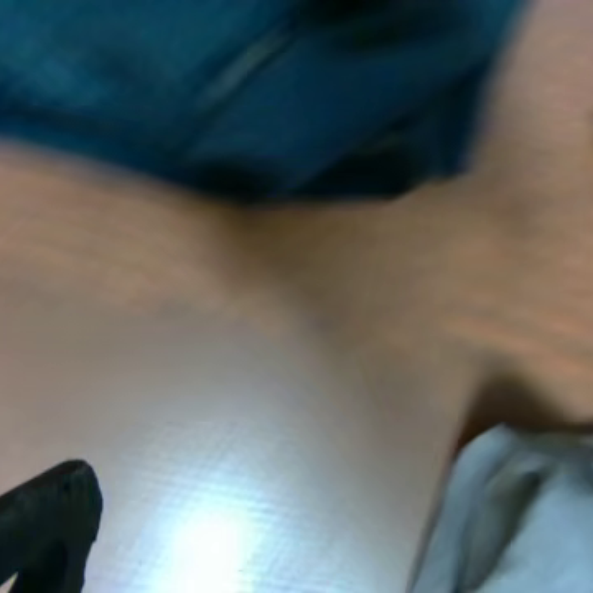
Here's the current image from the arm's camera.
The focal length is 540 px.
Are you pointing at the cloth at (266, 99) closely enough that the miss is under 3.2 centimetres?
no
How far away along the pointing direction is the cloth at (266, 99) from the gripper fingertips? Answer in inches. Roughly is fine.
4 inches
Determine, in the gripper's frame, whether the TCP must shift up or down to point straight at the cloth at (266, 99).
up
